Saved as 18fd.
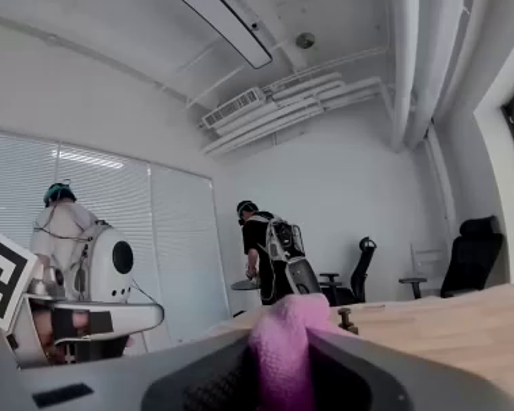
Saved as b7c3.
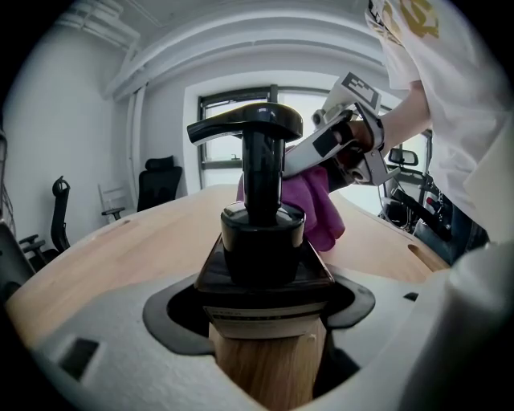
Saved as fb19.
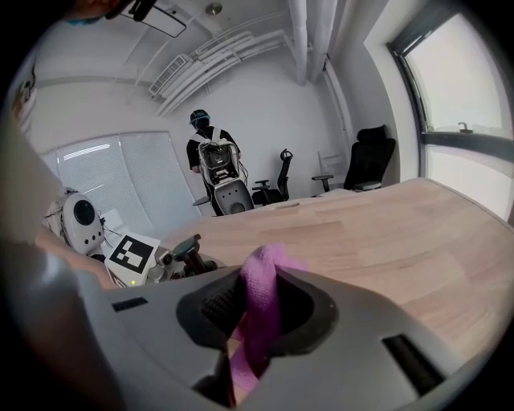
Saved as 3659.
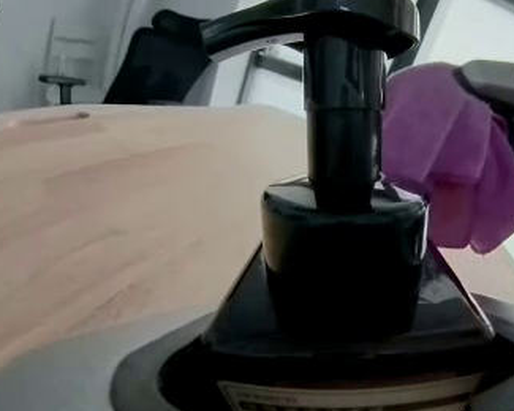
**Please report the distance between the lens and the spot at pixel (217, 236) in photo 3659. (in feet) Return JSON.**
{"estimate_ft": 0.7}

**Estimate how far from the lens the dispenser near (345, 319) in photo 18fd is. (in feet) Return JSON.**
{"estimate_ft": 1.6}

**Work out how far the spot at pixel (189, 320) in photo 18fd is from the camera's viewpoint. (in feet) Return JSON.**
{"estimate_ft": 7.9}

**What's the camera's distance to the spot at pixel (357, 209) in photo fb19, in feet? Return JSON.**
{"estimate_ft": 1.0}

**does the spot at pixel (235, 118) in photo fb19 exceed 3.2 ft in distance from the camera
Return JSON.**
{"estimate": true}

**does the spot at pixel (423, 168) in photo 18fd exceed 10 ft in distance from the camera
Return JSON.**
{"estimate": false}

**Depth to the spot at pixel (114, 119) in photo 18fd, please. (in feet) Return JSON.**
{"estimate_ft": 7.3}

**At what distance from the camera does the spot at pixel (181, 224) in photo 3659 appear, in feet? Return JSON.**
{"estimate_ft": 0.7}

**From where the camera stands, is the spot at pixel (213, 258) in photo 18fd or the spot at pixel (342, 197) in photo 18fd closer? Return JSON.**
{"estimate": "spot at pixel (342, 197) in photo 18fd"}

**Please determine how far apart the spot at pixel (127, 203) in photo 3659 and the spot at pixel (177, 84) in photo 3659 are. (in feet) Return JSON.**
{"estimate_ft": 3.9}

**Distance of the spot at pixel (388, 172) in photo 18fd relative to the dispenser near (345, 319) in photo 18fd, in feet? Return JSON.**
{"estimate_ft": 7.5}

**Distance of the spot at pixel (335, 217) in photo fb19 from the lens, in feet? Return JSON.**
{"estimate_ft": 1.0}

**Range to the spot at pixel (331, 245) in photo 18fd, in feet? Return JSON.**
{"estimate_ft": 8.1}

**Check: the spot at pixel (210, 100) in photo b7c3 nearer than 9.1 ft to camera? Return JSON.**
{"estimate": true}

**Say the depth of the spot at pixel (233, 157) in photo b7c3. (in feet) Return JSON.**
{"estimate_ft": 4.6}

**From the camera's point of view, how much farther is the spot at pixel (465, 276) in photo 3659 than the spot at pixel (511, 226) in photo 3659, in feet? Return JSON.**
{"estimate_ft": 0.3}

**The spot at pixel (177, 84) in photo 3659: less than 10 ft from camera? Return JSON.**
{"estimate": true}

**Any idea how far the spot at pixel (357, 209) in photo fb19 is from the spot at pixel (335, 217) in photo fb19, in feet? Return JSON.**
{"estimate_ft": 0.3}

